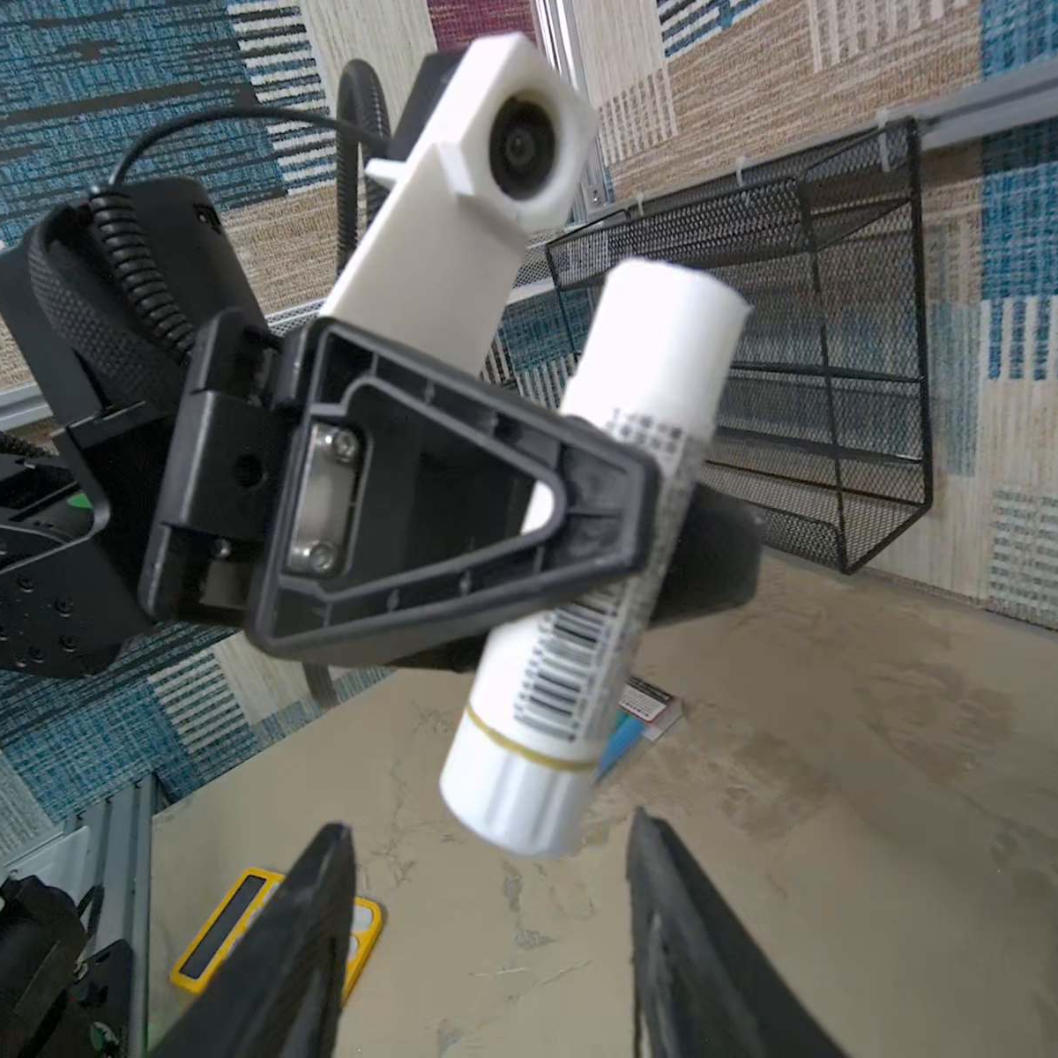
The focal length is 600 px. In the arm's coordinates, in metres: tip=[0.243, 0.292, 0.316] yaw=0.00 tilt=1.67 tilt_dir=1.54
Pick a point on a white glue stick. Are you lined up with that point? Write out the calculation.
White glue stick: at (564, 667)
Spot straight below the gripper: (487, 862)
Offset right in the picture ≈ 0.018 m
Offset up in the picture ≈ 0.009 m
Picture right, in the arm's axes = (cos(yaw), sin(yaw)) = (cos(0.00), sin(0.00)) = (1.000, 0.000)
Picture up, in the arm's axes = (-sin(yaw), cos(yaw)) = (0.000, 1.000)
Move = offset right · picture right + offset up · picture up = 0.018 · (1.000, 0.000) + 0.009 · (0.000, 1.000) = (0.018, 0.009) m
New position = tip + move = (0.243, 0.292) + (0.018, 0.009) = (0.261, 0.301) m
Distance to move = √(0.018² + 0.009²) = 0.02012 m
Lined up (within 0.02 m)? 0.02012 ≥ 0.02, so no
